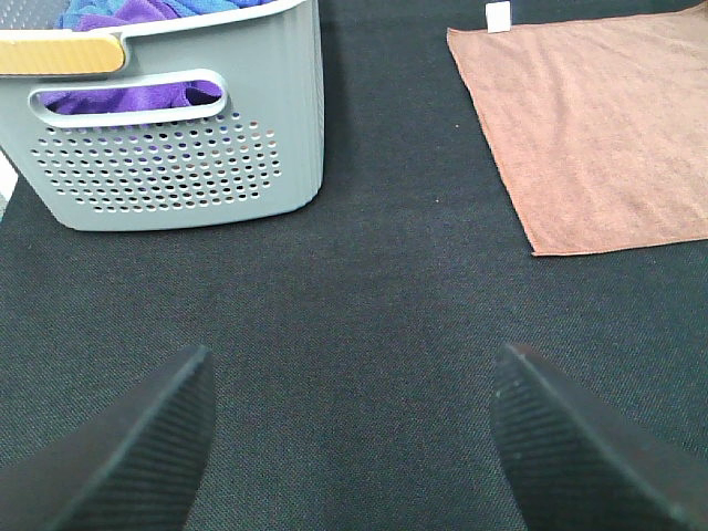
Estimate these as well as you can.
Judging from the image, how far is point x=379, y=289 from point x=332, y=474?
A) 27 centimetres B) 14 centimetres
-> B) 14 centimetres
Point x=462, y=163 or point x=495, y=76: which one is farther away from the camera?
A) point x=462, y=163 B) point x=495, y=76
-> B) point x=495, y=76
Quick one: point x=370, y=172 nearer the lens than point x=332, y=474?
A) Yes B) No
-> B) No
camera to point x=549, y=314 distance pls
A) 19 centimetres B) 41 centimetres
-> B) 41 centimetres
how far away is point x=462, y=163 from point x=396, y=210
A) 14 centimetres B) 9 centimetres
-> B) 9 centimetres
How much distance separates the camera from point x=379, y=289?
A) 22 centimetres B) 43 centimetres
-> B) 43 centimetres
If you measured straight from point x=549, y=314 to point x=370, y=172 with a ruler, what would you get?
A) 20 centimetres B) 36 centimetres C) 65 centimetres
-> A) 20 centimetres
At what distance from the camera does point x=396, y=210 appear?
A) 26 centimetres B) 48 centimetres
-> B) 48 centimetres
